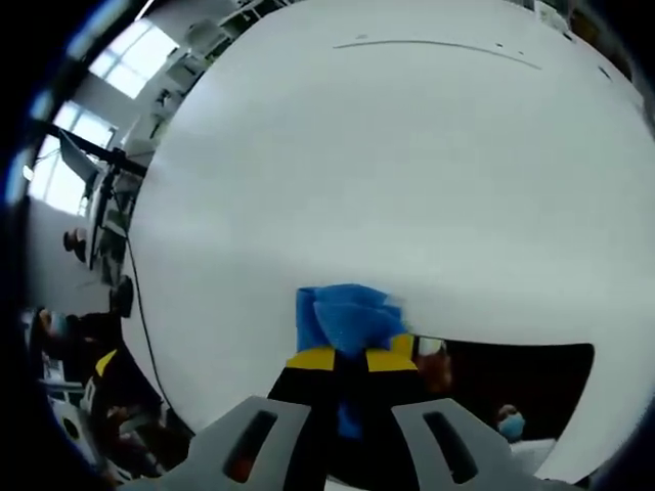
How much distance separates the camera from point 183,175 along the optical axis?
0.809ft

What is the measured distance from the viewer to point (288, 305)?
6.05 inches

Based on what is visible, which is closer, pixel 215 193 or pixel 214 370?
pixel 214 370

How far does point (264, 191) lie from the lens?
0.594 ft

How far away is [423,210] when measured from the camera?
0.136m

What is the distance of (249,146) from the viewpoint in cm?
20.3

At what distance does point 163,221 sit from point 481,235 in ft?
1.266

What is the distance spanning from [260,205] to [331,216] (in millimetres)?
70

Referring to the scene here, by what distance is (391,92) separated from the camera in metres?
0.161

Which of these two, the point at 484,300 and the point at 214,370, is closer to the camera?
the point at 484,300

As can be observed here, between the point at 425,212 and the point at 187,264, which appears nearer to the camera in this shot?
the point at 425,212

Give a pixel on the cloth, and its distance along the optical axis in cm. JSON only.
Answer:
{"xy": [346, 319], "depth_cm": 9.9}

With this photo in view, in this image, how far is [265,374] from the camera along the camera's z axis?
5.88 inches

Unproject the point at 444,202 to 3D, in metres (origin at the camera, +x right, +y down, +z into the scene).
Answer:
(0.071, -0.032, 0.132)

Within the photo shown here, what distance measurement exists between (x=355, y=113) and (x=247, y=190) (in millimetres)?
125

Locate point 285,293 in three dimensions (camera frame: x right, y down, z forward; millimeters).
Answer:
(-41, 33, 156)

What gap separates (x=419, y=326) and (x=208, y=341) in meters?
0.196

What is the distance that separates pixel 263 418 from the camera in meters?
0.050
